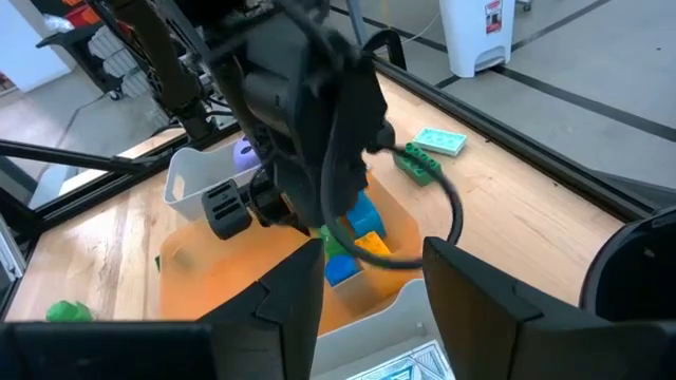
direct distance point column 265, row 278–point column 474, row 352 (cm):
4.8
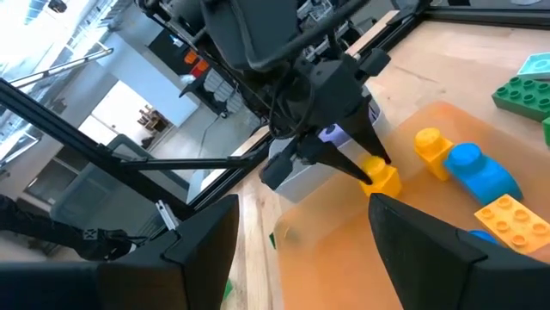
direct distance point column 544, row 176–point column 345, row 248 (cm):
21.1
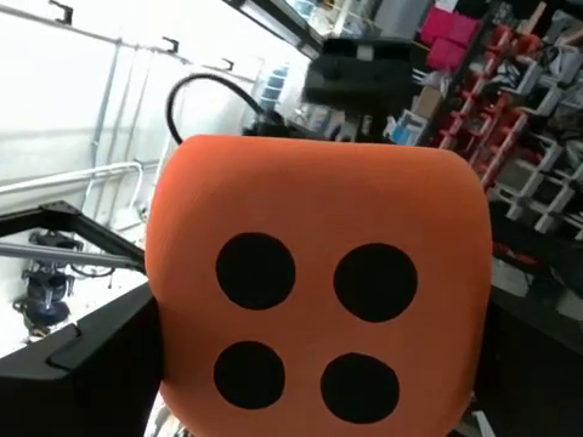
direct distance point column 358, row 380–point column 151, row 89 (cm):
308.8
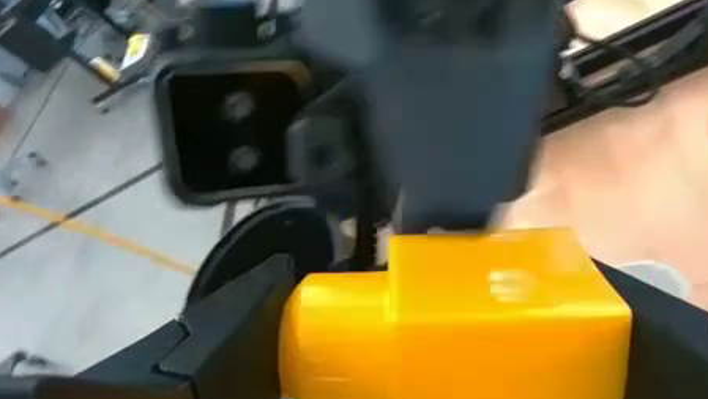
direct distance point column 582, row 363–point column 24, row 177 (cm):
551.4
